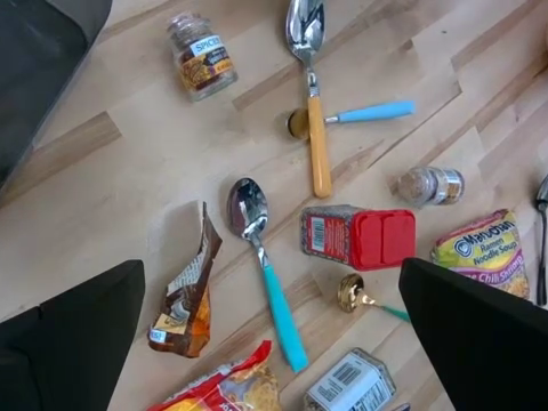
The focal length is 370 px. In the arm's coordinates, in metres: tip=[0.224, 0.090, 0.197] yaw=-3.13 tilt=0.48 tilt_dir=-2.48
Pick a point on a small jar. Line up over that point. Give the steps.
Small jar: pixel (203, 69)
Going straight down, the gripper lands at: (155, 217)
Gap right in the image ≈ 0.030 m
Gap up in the image ≈ 0.113 m
Image right, in the arm's axes = (cos(yaw), sin(yaw)) = (cos(-3.13), sin(-3.13)) = (-1.000, -0.012)
Image up, in the arm's axes = (-sin(yaw), cos(yaw)) = (0.012, -1.000)
Move = gap right × image right + gap up × image up = 0.030 × (-1.000, -0.012) + 0.113 × (0.012, -1.000) = (-0.029, -0.113) m
New position = tip + move = (0.224, 0.090) + (-0.029, -0.113) = (0.195, -0.023) m
Distance to move = √((-0.029)² + (-0.113)²) = 0.117 m
Lined up already (within 0.02 m)? 0.117 ≥ 0.02, so no
